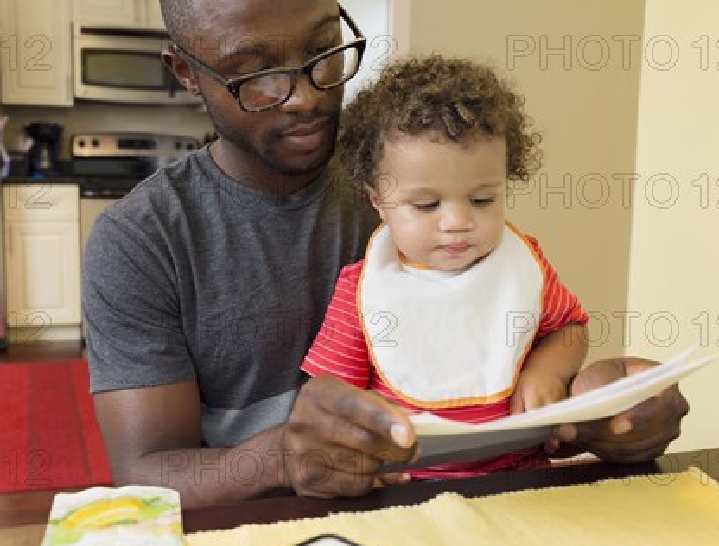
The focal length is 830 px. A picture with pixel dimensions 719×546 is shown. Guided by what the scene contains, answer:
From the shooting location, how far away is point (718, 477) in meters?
0.84

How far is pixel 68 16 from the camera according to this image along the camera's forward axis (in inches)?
193

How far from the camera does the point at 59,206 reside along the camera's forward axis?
4.65 meters

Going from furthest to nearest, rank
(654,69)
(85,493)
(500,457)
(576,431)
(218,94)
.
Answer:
1. (654,69)
2. (218,94)
3. (500,457)
4. (576,431)
5. (85,493)

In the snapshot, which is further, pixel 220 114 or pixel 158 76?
pixel 158 76

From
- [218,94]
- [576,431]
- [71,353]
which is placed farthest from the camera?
[71,353]

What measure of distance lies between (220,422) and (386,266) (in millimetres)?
355

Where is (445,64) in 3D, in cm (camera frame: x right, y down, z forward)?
(12, -28, 115)

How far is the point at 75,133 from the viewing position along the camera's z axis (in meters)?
5.20

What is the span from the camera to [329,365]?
3.44ft

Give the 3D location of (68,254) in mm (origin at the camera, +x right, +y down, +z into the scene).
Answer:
(-1665, -104, 4712)

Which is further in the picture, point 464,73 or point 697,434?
point 697,434

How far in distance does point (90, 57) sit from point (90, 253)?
161 inches

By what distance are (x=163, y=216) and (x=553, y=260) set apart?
968mm

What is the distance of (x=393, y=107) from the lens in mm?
1080

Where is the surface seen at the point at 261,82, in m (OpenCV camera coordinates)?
(-0.13, -0.26, 1.14)

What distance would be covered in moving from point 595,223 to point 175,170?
3.31 ft

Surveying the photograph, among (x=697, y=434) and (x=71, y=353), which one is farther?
(x=71, y=353)

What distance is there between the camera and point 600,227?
1889 mm

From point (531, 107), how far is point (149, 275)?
97 centimetres

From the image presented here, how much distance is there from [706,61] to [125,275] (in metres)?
1.41

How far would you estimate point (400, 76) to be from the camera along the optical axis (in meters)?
1.14

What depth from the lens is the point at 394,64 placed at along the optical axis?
48.0 inches
